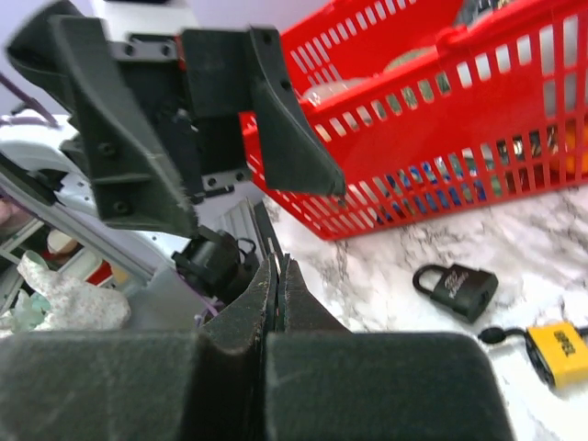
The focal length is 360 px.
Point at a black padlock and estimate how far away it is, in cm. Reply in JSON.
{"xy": [464, 289], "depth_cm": 37.2}
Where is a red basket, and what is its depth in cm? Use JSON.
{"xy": [476, 142], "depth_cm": 37.2}
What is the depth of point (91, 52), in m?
0.164
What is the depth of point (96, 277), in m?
1.867
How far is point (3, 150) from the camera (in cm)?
42.6
